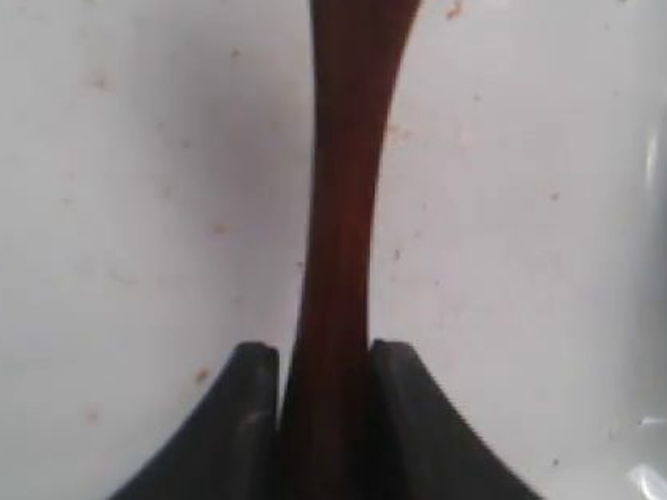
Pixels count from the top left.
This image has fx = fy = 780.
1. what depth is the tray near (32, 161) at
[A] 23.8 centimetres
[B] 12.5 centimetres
B
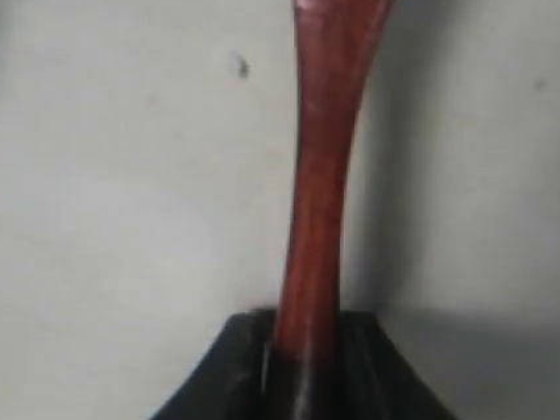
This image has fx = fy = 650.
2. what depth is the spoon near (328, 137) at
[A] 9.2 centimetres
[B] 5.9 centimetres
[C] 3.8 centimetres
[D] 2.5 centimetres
A
